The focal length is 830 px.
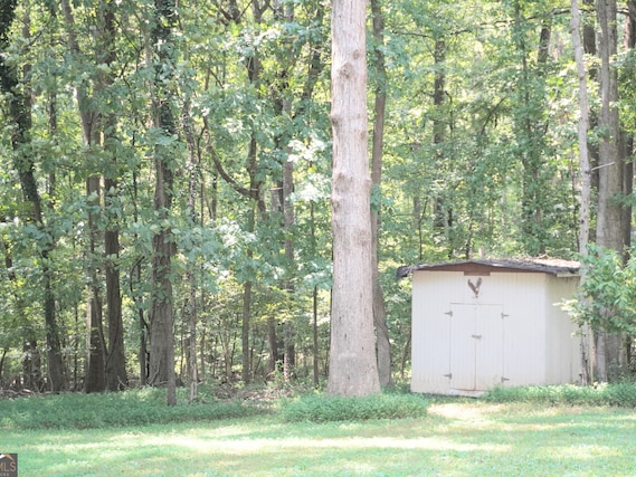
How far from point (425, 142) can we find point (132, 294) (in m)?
12.8

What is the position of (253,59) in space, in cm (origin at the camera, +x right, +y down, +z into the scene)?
(-142, -392, 1824)

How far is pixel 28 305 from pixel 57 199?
3.15 metres

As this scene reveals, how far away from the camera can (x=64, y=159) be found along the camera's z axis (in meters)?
13.7

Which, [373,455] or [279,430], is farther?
[279,430]

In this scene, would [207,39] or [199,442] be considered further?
[207,39]

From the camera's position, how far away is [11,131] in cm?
1506

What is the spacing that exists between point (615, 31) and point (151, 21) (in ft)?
35.2

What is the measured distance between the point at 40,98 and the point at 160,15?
23.9 ft

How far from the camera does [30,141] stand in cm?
1492

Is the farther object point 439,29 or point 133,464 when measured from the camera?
point 439,29

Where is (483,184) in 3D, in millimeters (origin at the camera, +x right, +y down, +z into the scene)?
(4392, -1425, 22202)

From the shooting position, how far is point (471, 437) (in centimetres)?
944

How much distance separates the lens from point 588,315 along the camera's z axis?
1423cm

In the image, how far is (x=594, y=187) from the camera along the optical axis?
831 inches

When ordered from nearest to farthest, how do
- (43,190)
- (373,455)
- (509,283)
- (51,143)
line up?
(373,455)
(51,143)
(509,283)
(43,190)

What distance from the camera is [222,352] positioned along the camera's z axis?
24.6 metres

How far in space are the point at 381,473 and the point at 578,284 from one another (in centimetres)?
1208

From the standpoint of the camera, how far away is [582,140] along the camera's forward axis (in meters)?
15.5

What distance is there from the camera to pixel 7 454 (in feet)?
27.8

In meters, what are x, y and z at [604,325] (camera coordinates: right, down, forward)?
(4.85, 1.48, 14.20)

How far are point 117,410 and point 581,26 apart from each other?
14.3 metres

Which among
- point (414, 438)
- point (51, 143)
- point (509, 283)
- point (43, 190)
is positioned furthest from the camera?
point (43, 190)
